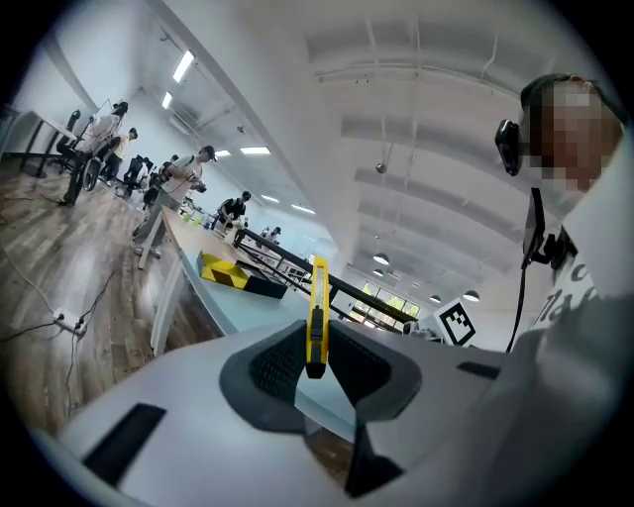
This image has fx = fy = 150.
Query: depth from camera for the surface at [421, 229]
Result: ~412.8 cm.
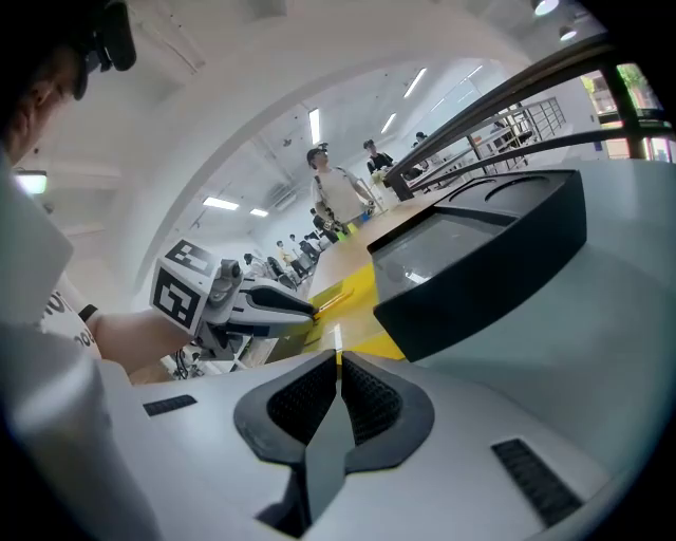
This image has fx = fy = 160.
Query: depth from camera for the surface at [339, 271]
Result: ~59.6 cm.
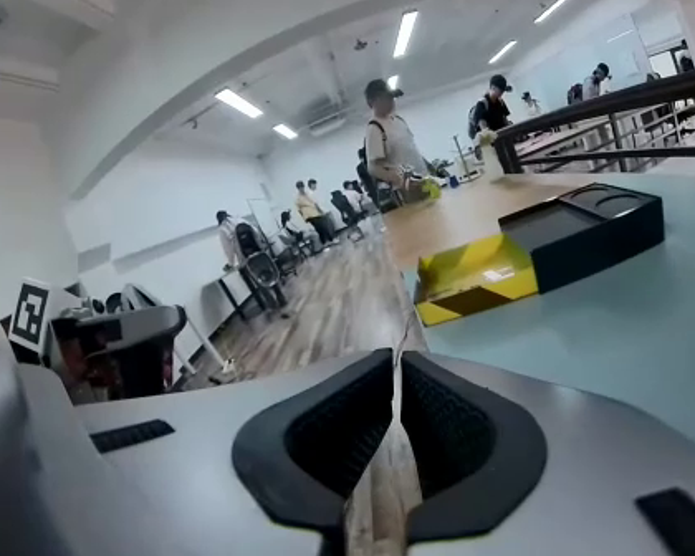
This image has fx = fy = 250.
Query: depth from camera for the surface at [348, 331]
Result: ~208.4 cm.
